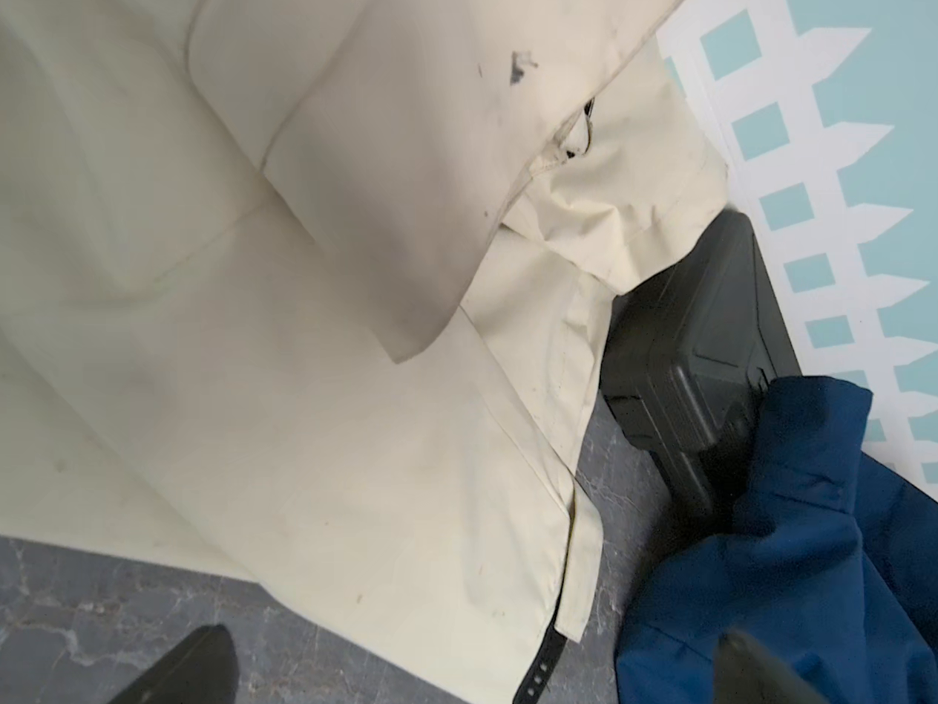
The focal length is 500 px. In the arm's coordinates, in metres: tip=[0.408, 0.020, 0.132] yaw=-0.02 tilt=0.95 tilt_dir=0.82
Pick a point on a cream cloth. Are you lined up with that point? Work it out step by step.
Cream cloth: pixel (64, 338)
Spot straight below the gripper: (265, 580)
Error right in the picture ~ -0.061 m
Error up in the picture ~ 0.066 m
Picture right, in the arm's axes = (cos(yaw), sin(yaw)) = (cos(-0.02), sin(-0.02)) = (1.000, -0.020)
Picture up, in the arm's axes = (-sin(yaw), cos(yaw)) = (0.020, 1.000)
Move = error right * picture right + error up * picture up = -0.061 * (1.000, -0.020) + 0.066 * (0.020, 1.000) = (-0.060, 0.067) m
New position = tip + move = (0.408, 0.020) + (-0.060, 0.067) = (0.348, 0.087) m
Distance to move = sqrt((-0.060)**2 + 0.067**2) = 0.090 m
Lined up (within 0.02 m)? 0.090 >= 0.02, so no
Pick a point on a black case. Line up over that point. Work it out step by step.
Black case: pixel (697, 350)
Spot straight below the gripper: (265, 580)
Error right in the picture ~ 0.228 m
Error up in the picture ~ 0.101 m
Picture right, in the arm's axes = (cos(yaw), sin(yaw)) = (cos(-0.02), sin(-0.02)) = (1.000, -0.020)
Picture up, in the arm's axes = (-sin(yaw), cos(yaw)) = (0.020, 1.000)
Move = error right * picture right + error up * picture up = 0.228 * (1.000, -0.020) + 0.101 * (0.020, 1.000) = (0.230, 0.096) m
New position = tip + move = (0.408, 0.020) + (0.230, 0.096) = (0.638, 0.116) m
Distance to move = sqrt(0.230**2 + 0.096**2) = 0.249 m
Lined up to begin with (within 0.02 m)? 0.249 >= 0.02, so no
